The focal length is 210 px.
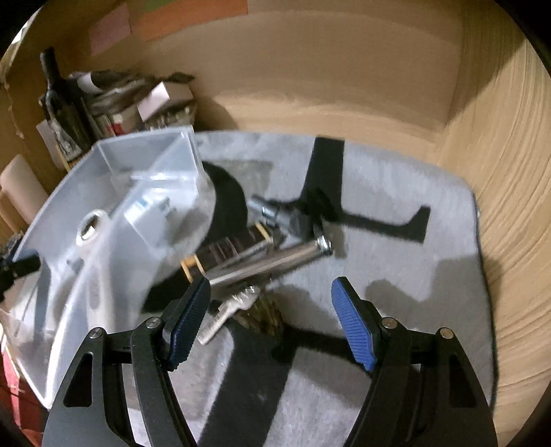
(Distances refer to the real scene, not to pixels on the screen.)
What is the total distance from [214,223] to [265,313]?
0.11 meters

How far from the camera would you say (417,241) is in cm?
17.1

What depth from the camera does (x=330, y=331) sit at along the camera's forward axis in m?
0.13

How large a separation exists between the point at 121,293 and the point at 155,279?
0.133ft

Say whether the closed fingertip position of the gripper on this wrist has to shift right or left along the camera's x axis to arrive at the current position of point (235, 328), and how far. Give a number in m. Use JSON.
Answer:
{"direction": "left", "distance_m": 0.026}

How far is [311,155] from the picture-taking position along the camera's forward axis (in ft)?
0.83

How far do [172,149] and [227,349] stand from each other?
0.548 ft

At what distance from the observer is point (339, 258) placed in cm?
16.9

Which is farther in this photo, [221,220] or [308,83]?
[308,83]

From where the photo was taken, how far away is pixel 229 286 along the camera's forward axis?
0.483 ft

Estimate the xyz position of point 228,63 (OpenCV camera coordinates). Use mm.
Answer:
(-67, -264, 260)

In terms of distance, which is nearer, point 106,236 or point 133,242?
point 106,236

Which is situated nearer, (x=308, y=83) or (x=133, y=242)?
(x=133, y=242)

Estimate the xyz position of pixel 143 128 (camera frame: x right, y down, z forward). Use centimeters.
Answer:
(-21.6, -17.0, 28.5)

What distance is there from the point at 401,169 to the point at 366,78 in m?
0.15

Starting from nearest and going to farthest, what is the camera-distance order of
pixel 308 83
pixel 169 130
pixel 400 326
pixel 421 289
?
1. pixel 400 326
2. pixel 421 289
3. pixel 169 130
4. pixel 308 83

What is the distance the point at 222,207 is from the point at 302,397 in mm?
184

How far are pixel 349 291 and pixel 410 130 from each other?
0.32m

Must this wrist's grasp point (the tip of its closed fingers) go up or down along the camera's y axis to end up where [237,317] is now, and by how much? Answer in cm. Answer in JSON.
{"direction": "down", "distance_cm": 2.0}

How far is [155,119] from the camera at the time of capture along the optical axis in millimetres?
278

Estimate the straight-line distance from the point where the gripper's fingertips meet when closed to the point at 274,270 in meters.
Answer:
0.03

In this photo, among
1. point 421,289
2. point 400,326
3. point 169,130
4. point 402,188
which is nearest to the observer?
point 400,326

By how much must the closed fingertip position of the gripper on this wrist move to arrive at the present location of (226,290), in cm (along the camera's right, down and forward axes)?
(-3.3, 0.9, 2.0)

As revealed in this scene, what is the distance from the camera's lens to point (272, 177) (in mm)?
235

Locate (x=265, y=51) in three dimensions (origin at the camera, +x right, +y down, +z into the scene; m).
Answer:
(-0.007, -0.264, 0.235)

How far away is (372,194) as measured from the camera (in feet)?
0.69

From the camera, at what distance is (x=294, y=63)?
243 mm
